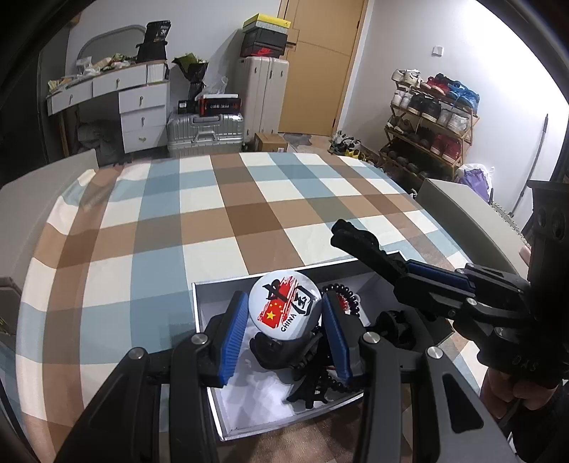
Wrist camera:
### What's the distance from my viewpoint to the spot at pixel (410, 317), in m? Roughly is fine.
Depth: 0.17 meters.

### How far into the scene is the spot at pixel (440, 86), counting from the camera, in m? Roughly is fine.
It's about 0.88 meters away.

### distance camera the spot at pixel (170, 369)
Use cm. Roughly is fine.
Close to 6 centimeters.

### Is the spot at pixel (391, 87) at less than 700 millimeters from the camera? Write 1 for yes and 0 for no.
0

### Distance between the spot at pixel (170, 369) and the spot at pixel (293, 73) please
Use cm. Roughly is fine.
Roughly 227 centimeters.

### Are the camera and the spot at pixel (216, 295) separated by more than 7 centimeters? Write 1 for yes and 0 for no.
1

